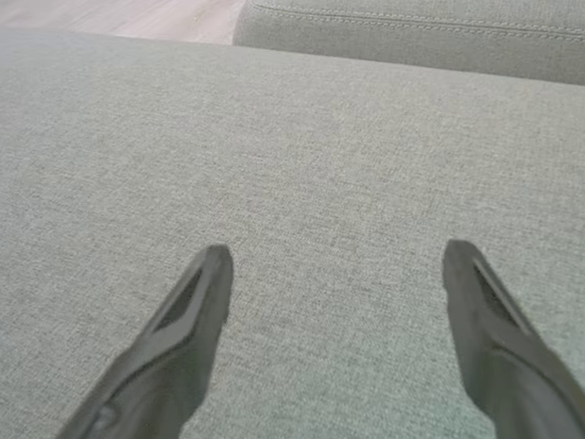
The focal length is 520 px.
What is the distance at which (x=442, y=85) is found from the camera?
0.306m

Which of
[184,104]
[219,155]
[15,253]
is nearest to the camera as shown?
[15,253]

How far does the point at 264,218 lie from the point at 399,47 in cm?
32.3

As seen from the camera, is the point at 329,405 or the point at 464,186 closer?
the point at 329,405

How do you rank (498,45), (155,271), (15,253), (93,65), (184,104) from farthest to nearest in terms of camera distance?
(498,45) → (93,65) → (184,104) → (15,253) → (155,271)

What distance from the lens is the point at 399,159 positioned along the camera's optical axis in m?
0.239

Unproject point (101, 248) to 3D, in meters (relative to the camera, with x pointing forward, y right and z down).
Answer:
(0.221, -0.078, 0.012)

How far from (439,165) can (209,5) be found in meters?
1.401

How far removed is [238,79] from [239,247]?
0.532 ft

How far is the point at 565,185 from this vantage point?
8.28 inches

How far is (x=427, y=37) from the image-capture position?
0.466 meters

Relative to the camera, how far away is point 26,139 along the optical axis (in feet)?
0.987

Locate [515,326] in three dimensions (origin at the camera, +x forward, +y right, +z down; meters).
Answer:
(0.082, 0.036, 0.017)

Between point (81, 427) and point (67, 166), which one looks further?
point (67, 166)

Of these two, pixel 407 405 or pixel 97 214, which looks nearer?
pixel 407 405

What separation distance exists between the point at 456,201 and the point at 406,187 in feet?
0.073

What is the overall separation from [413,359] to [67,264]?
143 millimetres

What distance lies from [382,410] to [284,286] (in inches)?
2.30

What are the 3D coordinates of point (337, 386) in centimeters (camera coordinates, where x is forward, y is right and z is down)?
(15.8, 1.4, 5.1)

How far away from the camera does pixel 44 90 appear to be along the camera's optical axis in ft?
1.153

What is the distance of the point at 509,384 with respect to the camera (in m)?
0.075

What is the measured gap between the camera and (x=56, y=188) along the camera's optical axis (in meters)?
0.259

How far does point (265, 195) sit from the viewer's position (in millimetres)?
231
